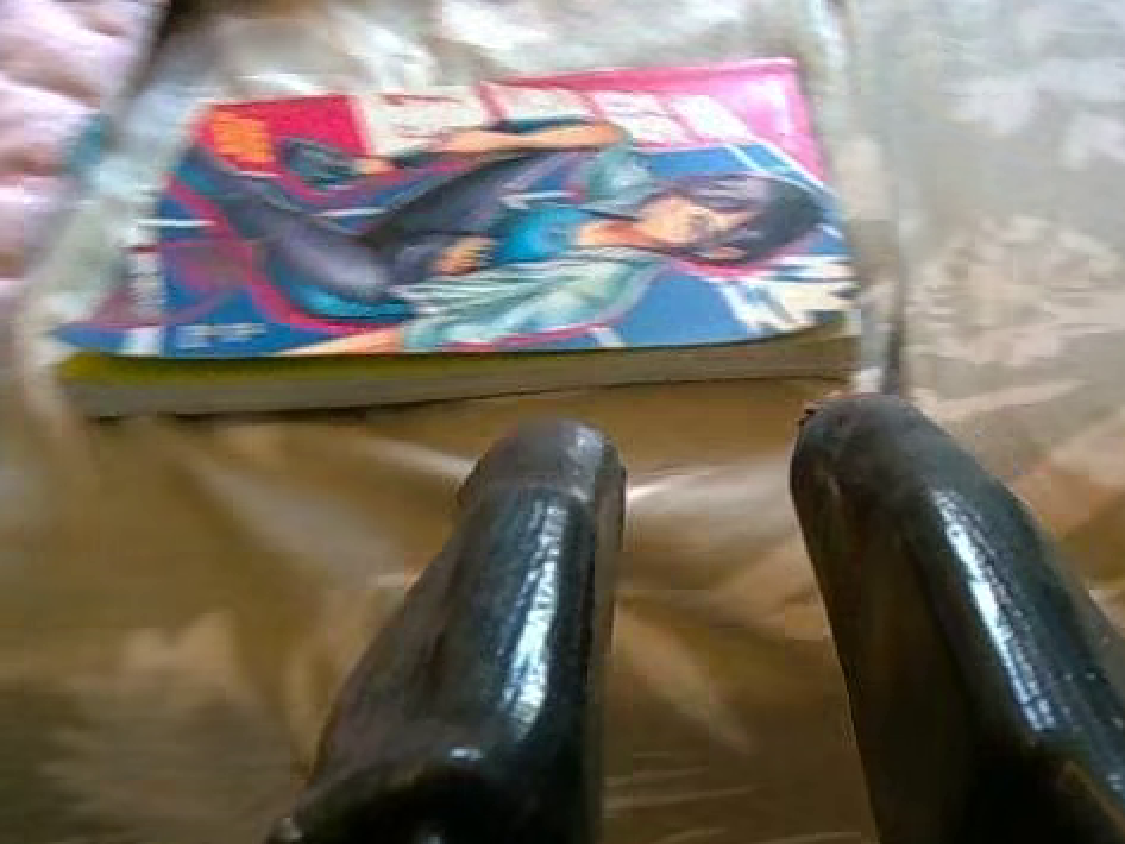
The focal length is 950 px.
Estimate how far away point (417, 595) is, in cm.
6.9
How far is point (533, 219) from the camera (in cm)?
28.1
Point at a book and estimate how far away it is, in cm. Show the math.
Pixel: (605, 227)
Edge pixels: (122, 261), (839, 214)
Apparent span = sqrt((839 - 122)^2 + (261 - 214)^2) = 719 px
Actual span ≈ 20.8 cm
Distance from the camera = focal length * actual span / apparent span = 950 * 20.8 / 719 = 27.5 cm
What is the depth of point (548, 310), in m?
0.254
